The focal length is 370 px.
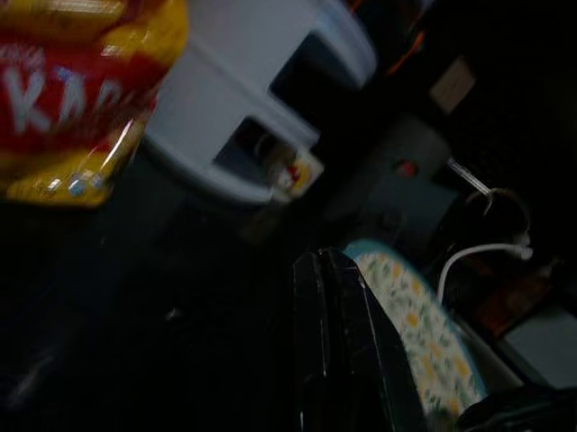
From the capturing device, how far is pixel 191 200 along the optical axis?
1.128 ft

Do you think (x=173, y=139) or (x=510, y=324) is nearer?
(x=173, y=139)

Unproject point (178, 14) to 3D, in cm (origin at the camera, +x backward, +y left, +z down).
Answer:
(-21.4, 6.7, -11.8)

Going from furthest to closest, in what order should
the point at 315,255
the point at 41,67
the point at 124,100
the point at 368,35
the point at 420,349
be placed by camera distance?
the point at 368,35, the point at 420,349, the point at 124,100, the point at 41,67, the point at 315,255

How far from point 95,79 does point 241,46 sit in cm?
19.7

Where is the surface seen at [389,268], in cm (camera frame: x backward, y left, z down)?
(-32.7, -8.7, 5.0)

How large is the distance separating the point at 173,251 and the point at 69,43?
0.14 m

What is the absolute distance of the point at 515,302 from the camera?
3.217 feet

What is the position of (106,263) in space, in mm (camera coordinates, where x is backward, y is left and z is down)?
(-195, 99, 27)

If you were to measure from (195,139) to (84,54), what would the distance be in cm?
20.1

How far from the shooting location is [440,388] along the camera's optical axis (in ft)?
0.91

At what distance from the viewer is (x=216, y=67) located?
34.6cm

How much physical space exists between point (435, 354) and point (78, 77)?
313 millimetres

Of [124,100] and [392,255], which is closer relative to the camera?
[124,100]

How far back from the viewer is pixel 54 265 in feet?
0.55

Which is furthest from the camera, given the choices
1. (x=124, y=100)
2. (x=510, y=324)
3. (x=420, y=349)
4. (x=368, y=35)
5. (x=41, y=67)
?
(x=510, y=324)

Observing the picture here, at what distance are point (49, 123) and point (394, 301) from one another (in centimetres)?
27.1

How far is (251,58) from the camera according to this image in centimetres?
34.4

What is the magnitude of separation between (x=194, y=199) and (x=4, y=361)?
236 mm

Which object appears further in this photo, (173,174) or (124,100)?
(173,174)

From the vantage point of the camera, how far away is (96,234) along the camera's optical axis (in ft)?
0.68

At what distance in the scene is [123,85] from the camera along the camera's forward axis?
18.9 cm

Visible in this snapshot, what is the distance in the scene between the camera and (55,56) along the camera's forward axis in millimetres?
157
